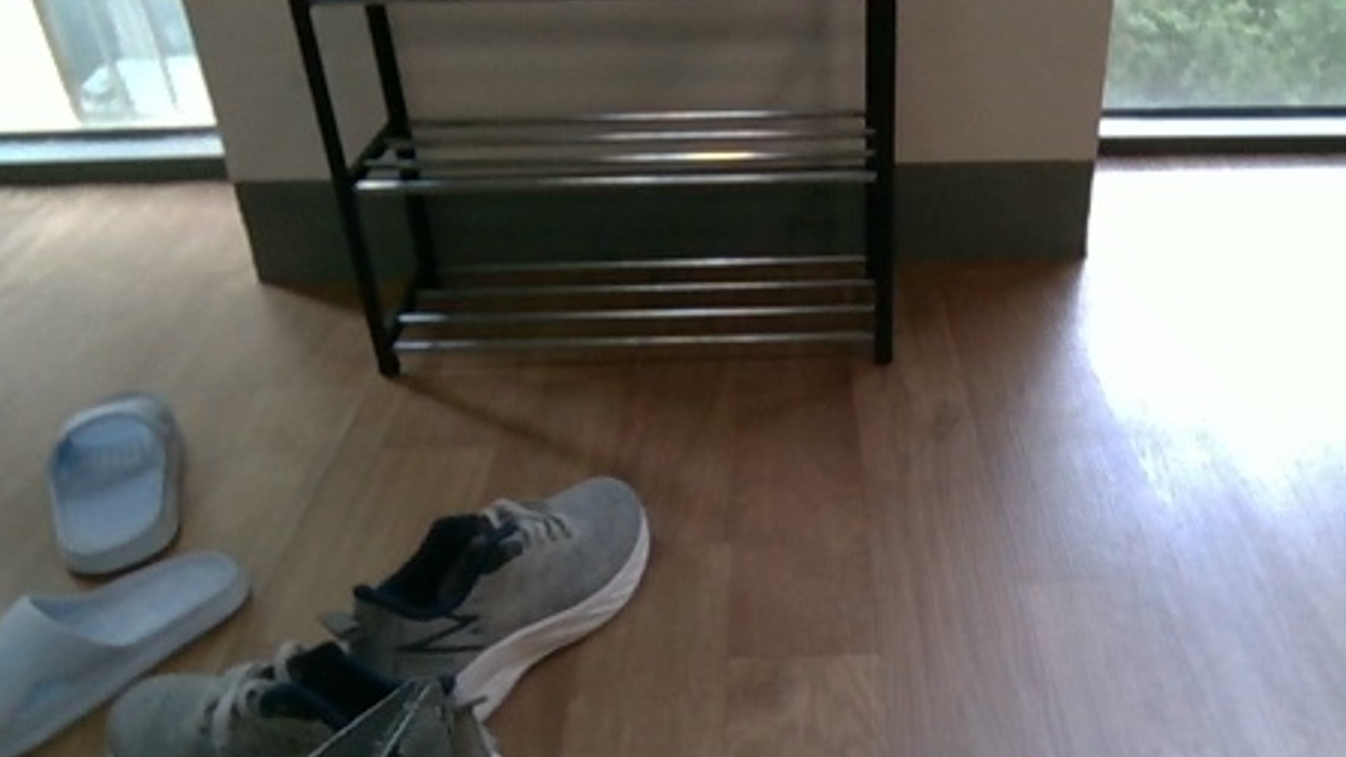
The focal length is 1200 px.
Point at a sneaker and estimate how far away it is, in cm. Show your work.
Position in the image: (521, 578)
Edge pixels: (447, 517), (554, 651)
Apparent span = √((554 - 447)² + (651 - 517)²) = 171 px
True span ≈ 11.2 cm
Distance from the camera = focal length × true span / apparent span = 1200 × 11.2 / 171 = 78.6 cm
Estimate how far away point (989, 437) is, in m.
1.027
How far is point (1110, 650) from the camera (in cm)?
81.5
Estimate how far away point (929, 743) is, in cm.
74.9
